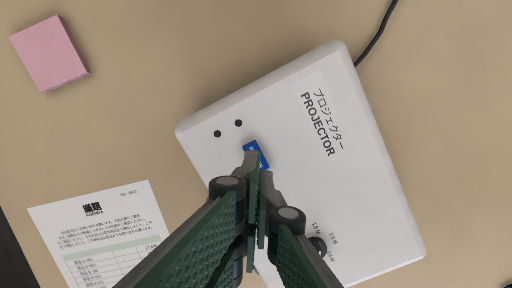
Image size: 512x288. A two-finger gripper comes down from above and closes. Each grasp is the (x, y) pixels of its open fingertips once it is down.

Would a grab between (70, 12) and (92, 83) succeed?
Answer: No

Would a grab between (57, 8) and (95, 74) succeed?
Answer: No

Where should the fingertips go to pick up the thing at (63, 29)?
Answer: [[37, 21], [73, 86]]

